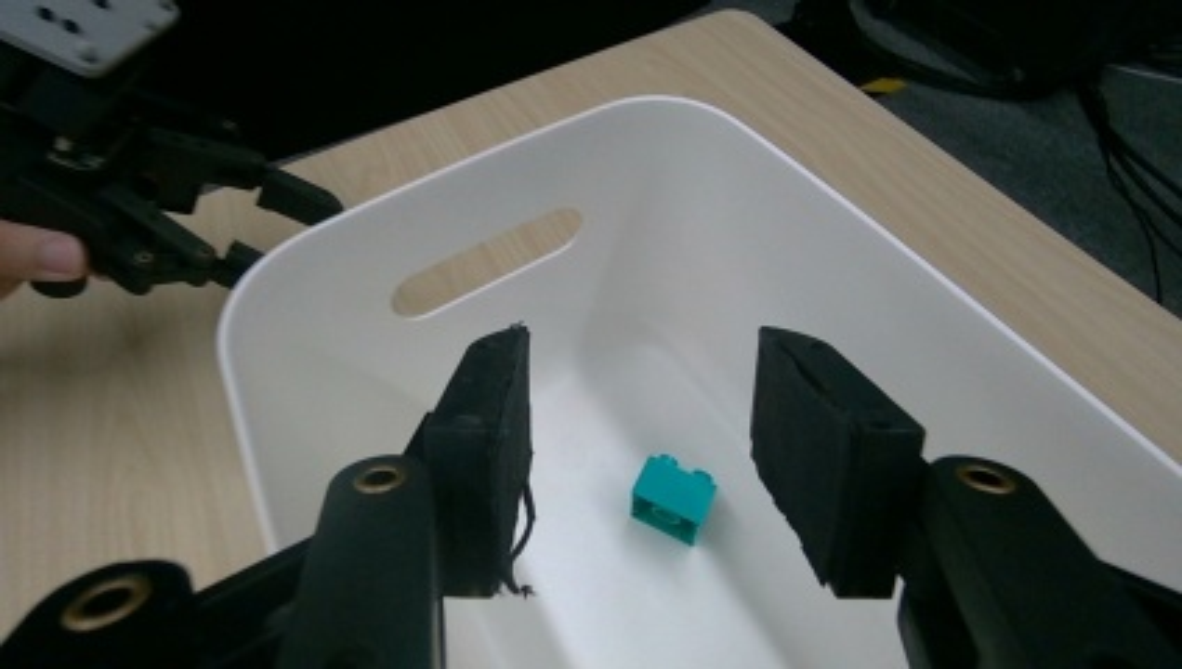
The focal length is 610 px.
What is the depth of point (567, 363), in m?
0.317
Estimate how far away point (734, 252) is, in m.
0.243
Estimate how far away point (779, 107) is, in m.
0.452
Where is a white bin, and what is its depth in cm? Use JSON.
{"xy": [720, 246], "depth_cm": 24.8}
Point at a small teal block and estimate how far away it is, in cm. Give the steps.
Pixel: (670, 491)
Edge pixels: (640, 480), (707, 514)
Apparent span = √((707 - 640)² + (514 - 480)²) = 75 px
Physical span ≈ 3.1 cm
Depth = focal length × physical span / apparent span = 610 × 3.1 / 75 = 25.2 cm
